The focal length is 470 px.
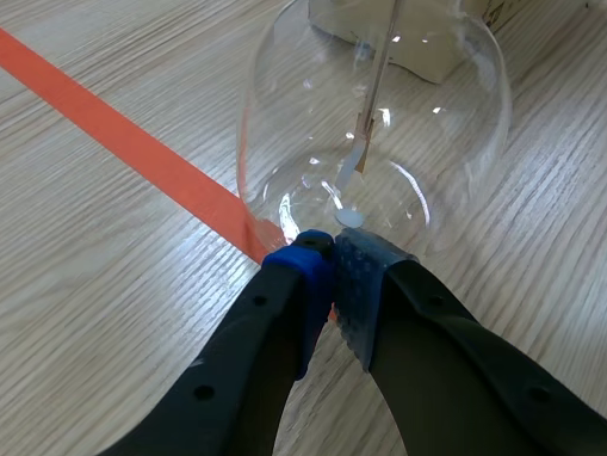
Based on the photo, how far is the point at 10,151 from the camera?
0.717 feet

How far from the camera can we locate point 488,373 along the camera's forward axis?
7.1cm

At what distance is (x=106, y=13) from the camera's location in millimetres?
286

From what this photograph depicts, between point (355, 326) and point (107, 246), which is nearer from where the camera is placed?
point (355, 326)

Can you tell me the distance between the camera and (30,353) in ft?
0.540

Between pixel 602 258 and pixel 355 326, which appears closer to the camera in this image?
pixel 355 326

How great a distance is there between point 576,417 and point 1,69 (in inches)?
11.71

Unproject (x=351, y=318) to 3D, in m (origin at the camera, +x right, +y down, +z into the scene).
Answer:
(0.012, 0.023, 0.121)

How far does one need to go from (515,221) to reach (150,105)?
0.615 ft

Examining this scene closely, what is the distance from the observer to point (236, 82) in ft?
0.838

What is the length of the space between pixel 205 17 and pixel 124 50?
0.056 metres

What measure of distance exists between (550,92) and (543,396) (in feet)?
0.816

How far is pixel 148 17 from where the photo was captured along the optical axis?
28.6cm

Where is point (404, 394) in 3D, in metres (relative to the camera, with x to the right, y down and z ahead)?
(0.021, 0.035, 0.097)

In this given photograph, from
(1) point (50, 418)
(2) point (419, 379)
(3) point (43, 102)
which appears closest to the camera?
(2) point (419, 379)

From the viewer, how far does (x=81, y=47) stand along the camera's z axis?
26.6 cm

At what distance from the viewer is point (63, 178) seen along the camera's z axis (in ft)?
0.691

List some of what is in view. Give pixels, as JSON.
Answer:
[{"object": "electroscope", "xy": [373, 116]}]
